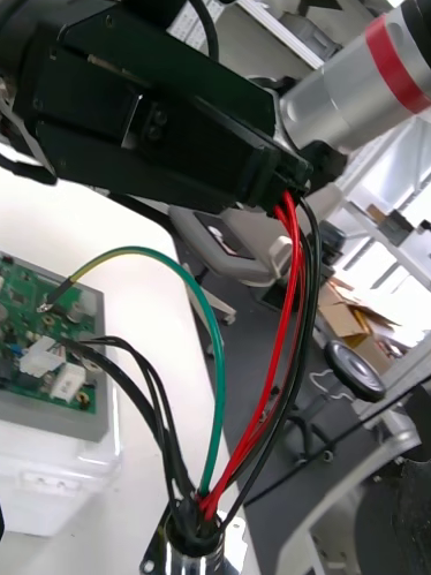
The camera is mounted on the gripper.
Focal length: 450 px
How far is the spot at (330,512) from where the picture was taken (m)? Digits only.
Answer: 0.438
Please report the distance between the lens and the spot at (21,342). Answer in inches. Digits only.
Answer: 12.7
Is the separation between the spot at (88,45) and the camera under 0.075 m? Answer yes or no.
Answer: no
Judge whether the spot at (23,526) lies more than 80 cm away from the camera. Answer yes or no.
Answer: no
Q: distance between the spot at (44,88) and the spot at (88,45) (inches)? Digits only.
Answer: 0.8
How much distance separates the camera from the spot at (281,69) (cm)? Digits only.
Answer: 283.7
